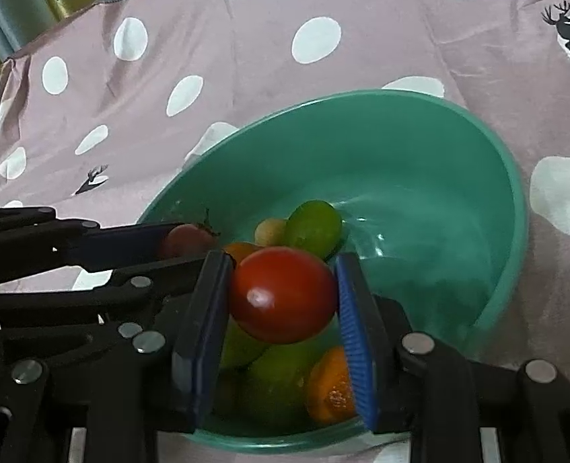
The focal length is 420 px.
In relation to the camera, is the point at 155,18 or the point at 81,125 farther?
the point at 81,125

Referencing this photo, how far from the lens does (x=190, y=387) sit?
0.075 metres

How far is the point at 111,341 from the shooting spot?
0.331ft

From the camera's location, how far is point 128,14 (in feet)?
1.853

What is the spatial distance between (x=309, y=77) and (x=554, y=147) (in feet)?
0.938

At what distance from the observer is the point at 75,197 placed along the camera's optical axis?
421 mm

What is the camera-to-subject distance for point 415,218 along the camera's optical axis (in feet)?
0.790

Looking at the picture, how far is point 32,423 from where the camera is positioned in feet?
0.184

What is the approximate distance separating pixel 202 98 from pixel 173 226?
379mm

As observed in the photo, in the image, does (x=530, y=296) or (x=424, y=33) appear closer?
(x=530, y=296)

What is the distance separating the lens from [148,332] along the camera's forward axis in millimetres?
86

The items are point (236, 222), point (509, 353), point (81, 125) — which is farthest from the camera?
point (81, 125)

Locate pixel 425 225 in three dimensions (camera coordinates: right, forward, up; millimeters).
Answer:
(83, 235, 2)

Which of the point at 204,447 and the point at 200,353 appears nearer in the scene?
the point at 200,353

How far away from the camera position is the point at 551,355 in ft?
0.526

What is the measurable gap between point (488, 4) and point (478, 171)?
288 millimetres

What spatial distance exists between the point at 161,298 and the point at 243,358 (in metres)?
0.061

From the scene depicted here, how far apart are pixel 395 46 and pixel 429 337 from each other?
1.301ft

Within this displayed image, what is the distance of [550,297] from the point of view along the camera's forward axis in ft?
0.591

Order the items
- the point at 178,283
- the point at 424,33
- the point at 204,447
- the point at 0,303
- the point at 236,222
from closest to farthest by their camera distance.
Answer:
the point at 0,303, the point at 178,283, the point at 204,447, the point at 236,222, the point at 424,33

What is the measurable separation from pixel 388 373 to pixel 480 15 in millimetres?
414

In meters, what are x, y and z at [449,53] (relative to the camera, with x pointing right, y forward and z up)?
(0.165, 0.358, 0.171)

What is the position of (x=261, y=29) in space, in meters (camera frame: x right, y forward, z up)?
(-0.032, 0.506, 0.268)
